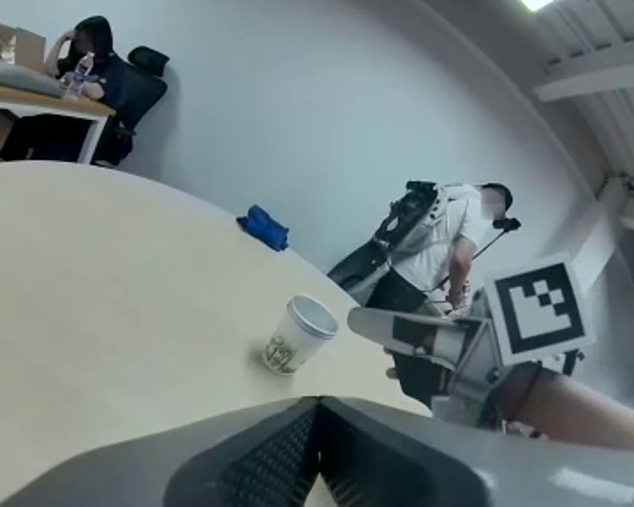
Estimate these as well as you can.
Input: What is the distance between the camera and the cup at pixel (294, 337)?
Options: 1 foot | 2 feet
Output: 1 foot
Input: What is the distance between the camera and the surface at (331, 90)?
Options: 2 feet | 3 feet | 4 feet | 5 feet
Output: 5 feet
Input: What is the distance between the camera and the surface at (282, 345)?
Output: 1 foot
